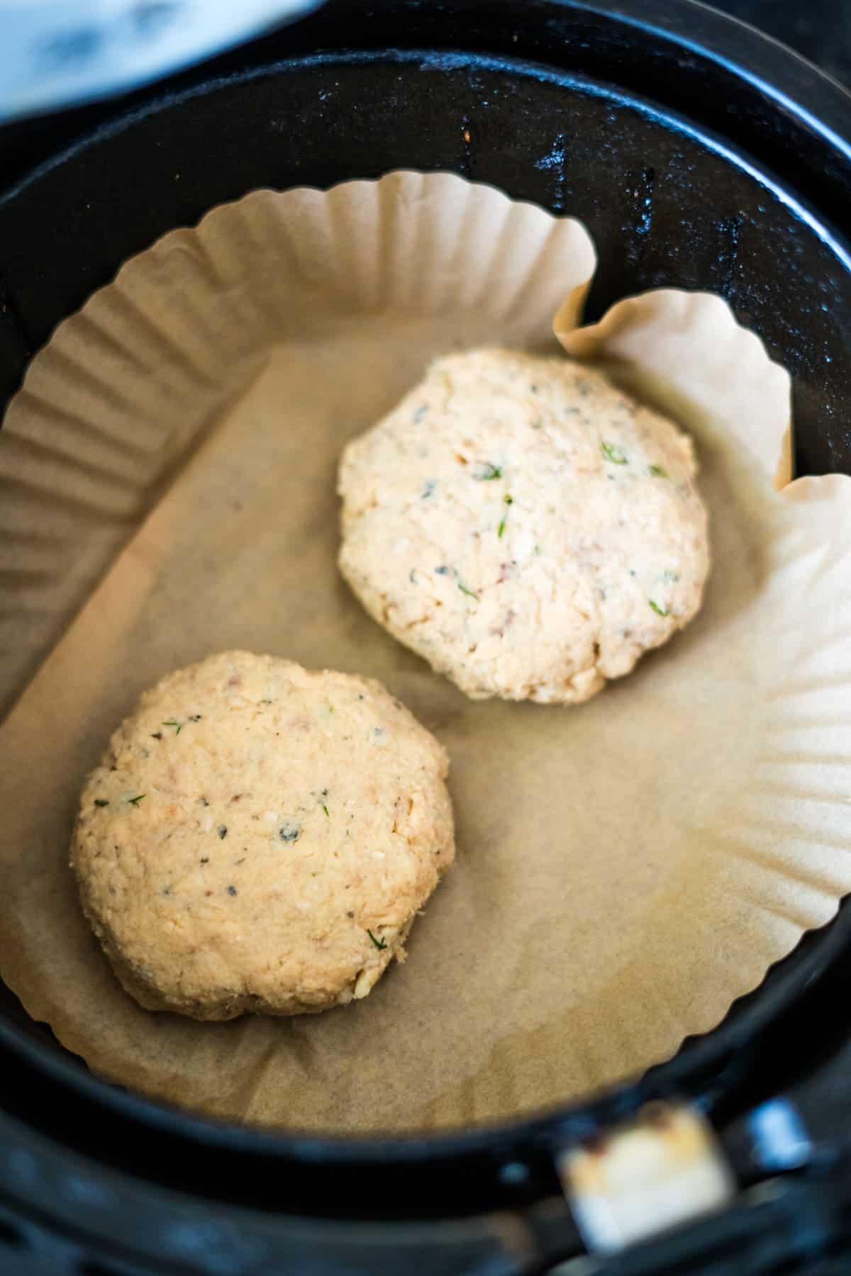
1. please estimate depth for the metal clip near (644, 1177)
Approx. 299 millimetres
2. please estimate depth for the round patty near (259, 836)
Approx. 396 millimetres
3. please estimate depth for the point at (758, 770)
Approx. 424 millimetres
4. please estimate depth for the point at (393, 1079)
Approx. 396 millimetres
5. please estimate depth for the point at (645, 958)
Approx. 407 millimetres
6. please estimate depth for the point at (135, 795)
Approx. 400 millimetres
